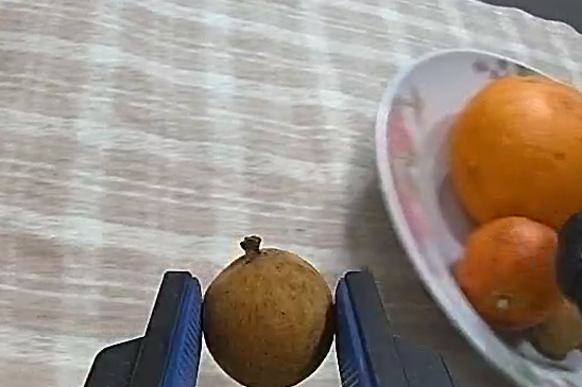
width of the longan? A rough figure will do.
3 cm
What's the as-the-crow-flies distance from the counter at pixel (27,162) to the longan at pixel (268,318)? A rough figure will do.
12 cm
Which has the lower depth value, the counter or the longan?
The longan
